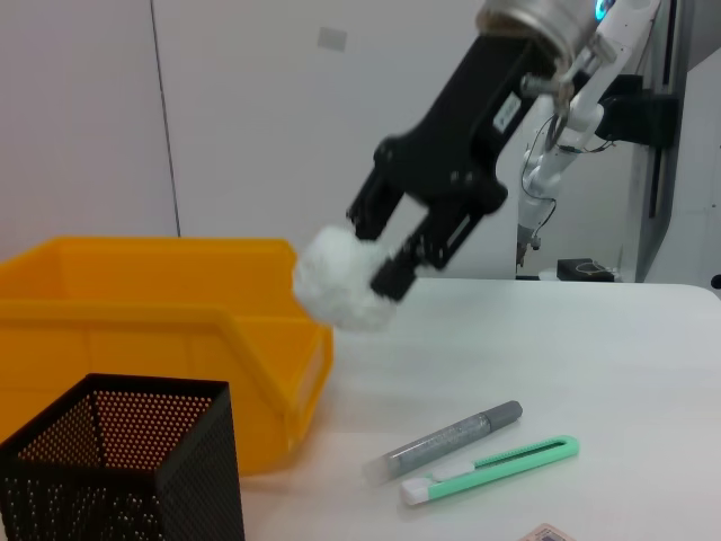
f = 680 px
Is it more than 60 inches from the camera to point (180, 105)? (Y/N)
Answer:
N
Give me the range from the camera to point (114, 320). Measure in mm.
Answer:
~393 millimetres
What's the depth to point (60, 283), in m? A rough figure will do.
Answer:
~0.53 metres
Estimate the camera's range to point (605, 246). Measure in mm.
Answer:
~2381 millimetres
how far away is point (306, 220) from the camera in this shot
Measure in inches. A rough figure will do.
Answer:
~32 inches
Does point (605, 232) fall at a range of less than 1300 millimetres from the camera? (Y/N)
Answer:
N
